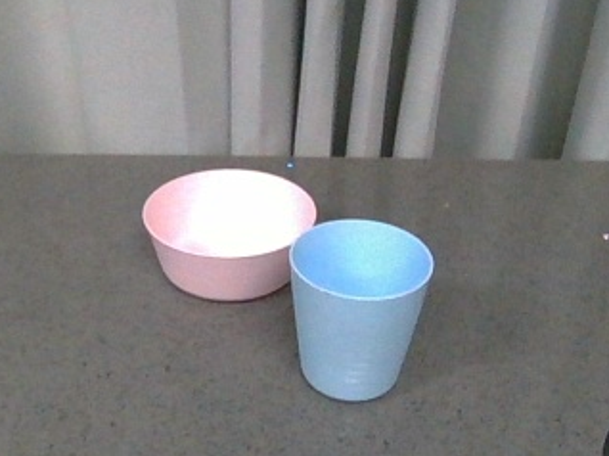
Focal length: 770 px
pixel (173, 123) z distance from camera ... 71 centimeters
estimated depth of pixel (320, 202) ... 66 centimeters
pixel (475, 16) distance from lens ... 68 centimeters
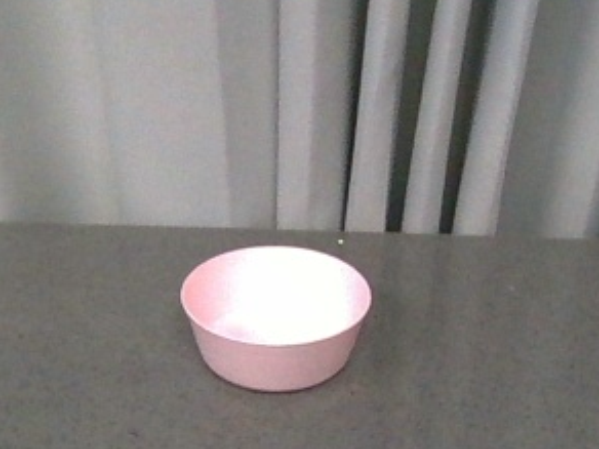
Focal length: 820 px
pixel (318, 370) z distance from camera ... 50 centimeters
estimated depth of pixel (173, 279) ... 64 centimeters
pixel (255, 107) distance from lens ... 67 centimeters
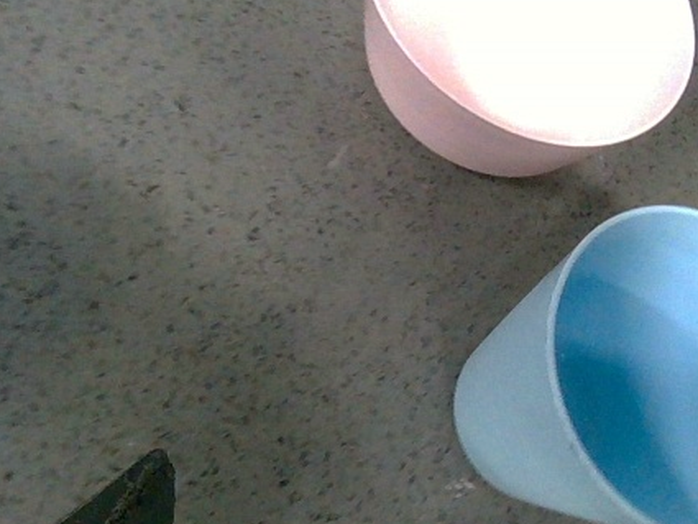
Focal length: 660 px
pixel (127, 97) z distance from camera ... 22 centimeters
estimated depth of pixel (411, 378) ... 21 centimeters
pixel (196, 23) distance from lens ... 24 centimeters
